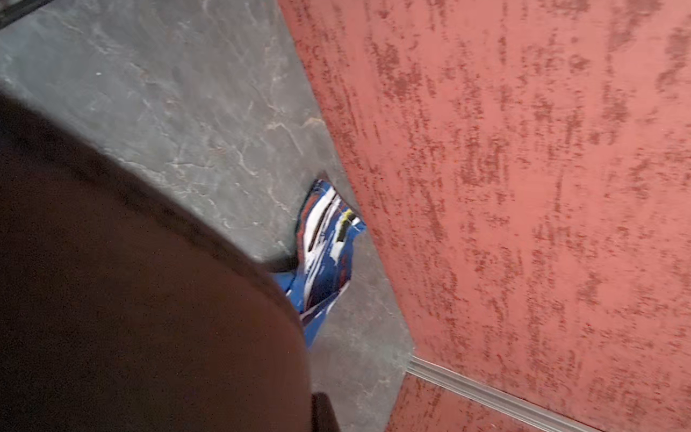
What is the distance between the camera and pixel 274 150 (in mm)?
429

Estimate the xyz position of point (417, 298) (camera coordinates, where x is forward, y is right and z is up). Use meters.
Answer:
(0.774, 0.143, -0.158)

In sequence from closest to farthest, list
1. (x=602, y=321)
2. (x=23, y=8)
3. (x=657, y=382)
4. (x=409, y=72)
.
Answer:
1. (x=23, y=8)
2. (x=409, y=72)
3. (x=602, y=321)
4. (x=657, y=382)

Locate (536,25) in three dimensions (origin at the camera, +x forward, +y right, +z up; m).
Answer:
(0.334, 0.162, 0.155)

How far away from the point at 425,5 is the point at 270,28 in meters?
0.17

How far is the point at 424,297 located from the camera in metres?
0.76

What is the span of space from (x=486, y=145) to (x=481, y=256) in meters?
0.20

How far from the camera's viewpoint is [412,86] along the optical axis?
0.43 metres

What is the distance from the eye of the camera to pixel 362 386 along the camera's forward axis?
0.73 m

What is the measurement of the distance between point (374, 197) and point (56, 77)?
1.485 feet

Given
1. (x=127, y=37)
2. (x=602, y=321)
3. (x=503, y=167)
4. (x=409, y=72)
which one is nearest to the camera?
(x=127, y=37)

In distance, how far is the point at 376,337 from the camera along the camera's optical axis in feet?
2.46

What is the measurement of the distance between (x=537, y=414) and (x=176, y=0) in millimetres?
975

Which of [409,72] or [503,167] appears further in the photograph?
[503,167]

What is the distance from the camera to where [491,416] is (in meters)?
0.89

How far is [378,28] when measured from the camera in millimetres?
396

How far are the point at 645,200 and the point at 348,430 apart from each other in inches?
22.63

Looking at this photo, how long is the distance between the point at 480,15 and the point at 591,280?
0.36 metres

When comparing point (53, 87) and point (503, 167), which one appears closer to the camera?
point (53, 87)

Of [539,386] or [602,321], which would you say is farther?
[539,386]

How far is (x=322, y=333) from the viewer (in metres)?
0.58

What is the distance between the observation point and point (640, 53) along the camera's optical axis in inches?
12.53

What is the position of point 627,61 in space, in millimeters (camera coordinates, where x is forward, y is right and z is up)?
(325, 226, 119)
